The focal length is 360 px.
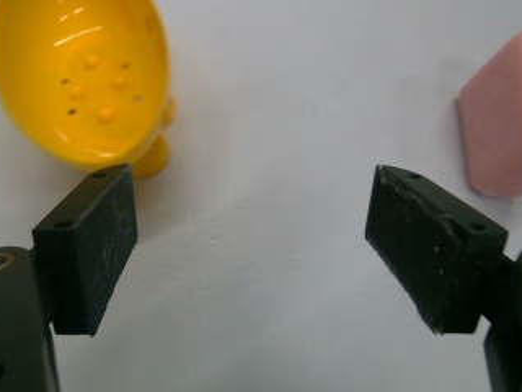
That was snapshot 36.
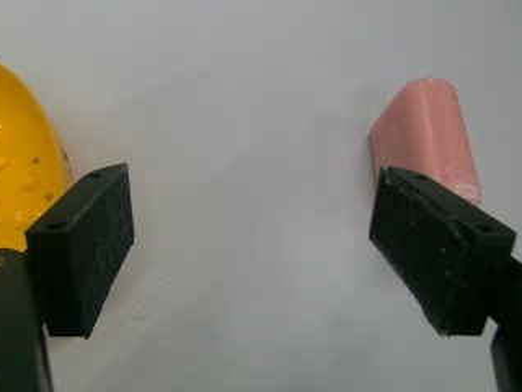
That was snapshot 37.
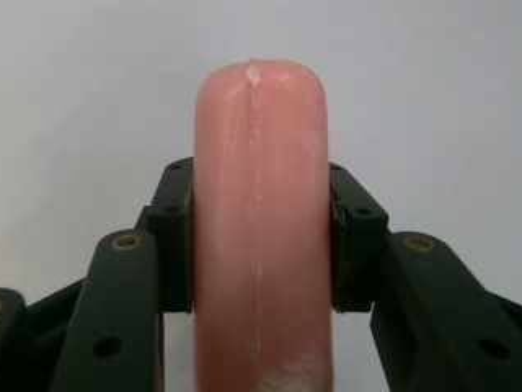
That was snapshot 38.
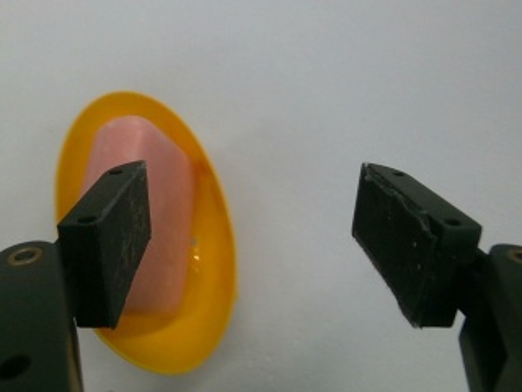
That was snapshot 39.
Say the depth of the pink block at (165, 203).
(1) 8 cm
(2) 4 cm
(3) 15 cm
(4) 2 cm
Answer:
3
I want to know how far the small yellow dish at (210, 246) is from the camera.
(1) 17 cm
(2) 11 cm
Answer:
1
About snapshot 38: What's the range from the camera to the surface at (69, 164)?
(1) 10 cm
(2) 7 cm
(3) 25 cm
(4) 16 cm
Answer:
4
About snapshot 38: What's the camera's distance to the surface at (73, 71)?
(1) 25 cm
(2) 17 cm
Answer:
2
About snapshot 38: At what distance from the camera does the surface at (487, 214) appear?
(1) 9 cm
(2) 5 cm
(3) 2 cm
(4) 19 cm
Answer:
4
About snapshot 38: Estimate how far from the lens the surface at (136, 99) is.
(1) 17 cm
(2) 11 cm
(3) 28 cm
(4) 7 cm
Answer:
1
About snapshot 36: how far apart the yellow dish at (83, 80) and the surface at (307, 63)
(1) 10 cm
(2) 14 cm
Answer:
2
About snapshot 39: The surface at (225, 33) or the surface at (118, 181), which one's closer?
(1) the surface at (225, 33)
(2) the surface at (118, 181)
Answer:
2
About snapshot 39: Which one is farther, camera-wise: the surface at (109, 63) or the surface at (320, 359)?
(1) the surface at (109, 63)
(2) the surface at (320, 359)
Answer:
1
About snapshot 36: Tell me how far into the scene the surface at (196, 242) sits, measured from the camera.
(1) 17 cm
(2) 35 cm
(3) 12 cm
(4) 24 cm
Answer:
1
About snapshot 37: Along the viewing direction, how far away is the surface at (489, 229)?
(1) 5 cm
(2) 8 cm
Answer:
2
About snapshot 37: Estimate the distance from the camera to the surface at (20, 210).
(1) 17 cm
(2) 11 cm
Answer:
1
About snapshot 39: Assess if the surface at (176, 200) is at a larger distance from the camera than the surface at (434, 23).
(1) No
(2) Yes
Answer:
1
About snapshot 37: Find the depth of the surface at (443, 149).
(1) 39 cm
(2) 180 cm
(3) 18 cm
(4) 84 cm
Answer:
3
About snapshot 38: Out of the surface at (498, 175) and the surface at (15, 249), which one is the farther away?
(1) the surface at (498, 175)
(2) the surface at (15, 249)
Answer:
1
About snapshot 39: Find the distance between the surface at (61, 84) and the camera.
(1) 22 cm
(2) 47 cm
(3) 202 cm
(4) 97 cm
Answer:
1
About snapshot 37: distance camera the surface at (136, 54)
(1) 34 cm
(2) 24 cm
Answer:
2
